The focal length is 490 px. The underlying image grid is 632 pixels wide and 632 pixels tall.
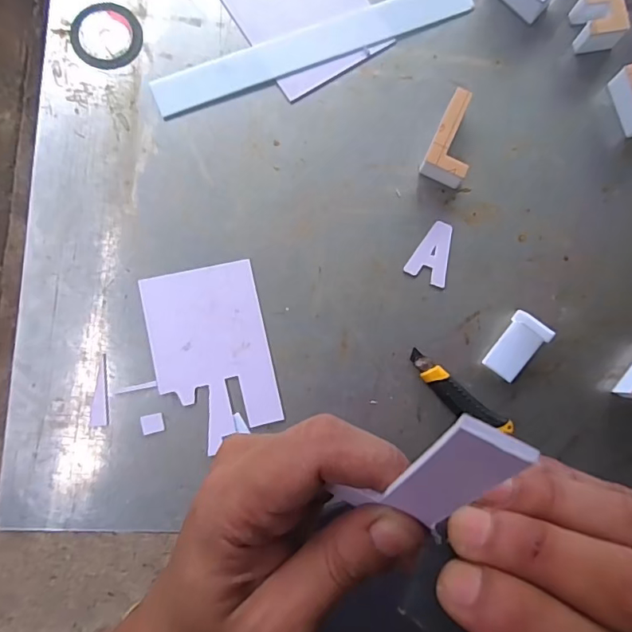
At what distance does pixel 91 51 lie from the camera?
0.664 metres

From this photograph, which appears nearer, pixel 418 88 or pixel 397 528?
pixel 397 528

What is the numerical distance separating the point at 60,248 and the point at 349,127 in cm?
40.4

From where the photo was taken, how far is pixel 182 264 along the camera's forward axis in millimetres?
633

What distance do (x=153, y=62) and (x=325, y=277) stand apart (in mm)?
363

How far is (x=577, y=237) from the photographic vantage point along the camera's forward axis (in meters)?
0.651

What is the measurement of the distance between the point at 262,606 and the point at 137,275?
538 millimetres

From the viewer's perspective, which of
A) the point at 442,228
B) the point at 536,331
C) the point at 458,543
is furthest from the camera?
the point at 442,228

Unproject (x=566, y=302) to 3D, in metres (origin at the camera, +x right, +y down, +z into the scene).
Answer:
(0.343, -0.018, 0.635)

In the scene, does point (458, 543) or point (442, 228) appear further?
point (442, 228)

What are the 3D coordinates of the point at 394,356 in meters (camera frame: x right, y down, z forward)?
(0.104, 0.053, 0.624)

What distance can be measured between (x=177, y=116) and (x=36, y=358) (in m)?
0.354

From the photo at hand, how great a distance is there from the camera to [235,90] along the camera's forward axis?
663 mm

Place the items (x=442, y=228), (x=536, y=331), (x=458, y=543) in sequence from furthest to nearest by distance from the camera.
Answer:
(x=442, y=228), (x=536, y=331), (x=458, y=543)

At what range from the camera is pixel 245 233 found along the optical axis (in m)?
0.643

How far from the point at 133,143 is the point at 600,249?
0.647 meters

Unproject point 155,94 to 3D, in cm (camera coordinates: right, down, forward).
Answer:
(-20.8, -29.0, 66.2)

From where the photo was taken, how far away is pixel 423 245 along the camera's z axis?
64.1cm

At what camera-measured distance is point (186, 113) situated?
661mm

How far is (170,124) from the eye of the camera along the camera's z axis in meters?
0.659

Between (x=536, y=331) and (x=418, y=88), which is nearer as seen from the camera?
(x=536, y=331)

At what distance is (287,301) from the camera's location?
2.074ft

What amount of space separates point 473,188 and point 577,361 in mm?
274
